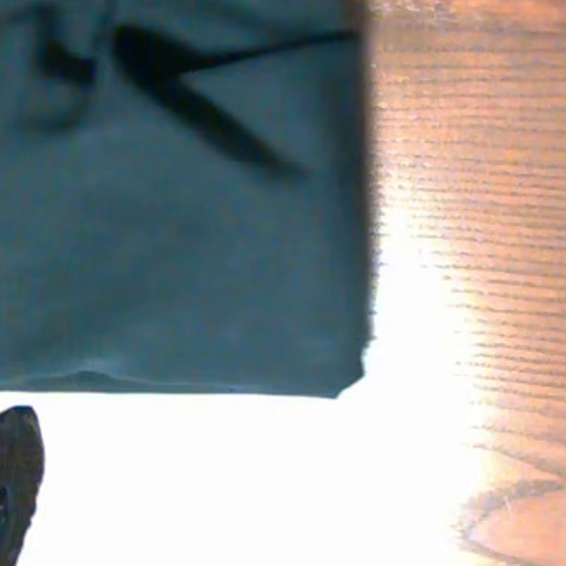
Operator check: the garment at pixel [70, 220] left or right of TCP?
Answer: Left.
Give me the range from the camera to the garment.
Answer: About 223 mm.
